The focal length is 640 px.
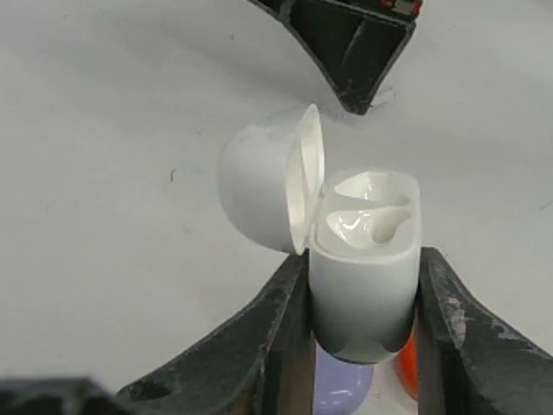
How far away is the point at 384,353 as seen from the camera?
0.389 ft

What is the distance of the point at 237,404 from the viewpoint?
0.226 ft

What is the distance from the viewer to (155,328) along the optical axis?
0.301 metres

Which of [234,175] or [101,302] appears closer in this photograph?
[234,175]

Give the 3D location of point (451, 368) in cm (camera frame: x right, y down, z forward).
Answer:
(2.3, 2.1, 8.2)

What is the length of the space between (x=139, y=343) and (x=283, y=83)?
187mm

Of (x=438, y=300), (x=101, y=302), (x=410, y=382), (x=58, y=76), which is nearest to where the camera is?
(x=438, y=300)

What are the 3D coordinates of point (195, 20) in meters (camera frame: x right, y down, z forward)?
(-0.054, -0.126, 0.440)

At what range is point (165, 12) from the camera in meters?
0.444

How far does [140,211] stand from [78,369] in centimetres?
8.5

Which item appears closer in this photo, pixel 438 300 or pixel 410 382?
pixel 438 300

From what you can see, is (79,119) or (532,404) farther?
(79,119)

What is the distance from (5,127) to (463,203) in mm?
255

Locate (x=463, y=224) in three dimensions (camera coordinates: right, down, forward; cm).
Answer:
(10.2, 1.0, 34.2)

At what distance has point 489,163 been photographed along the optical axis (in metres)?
0.370

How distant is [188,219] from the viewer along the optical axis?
1.109 ft

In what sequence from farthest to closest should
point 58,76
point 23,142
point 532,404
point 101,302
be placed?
point 58,76 > point 23,142 > point 101,302 > point 532,404

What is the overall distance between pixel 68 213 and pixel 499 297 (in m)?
0.220

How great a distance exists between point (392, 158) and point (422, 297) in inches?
10.34

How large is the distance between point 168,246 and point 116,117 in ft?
0.315

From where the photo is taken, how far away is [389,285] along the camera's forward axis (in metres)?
0.108

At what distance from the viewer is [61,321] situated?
302 mm

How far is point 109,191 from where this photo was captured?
347 millimetres
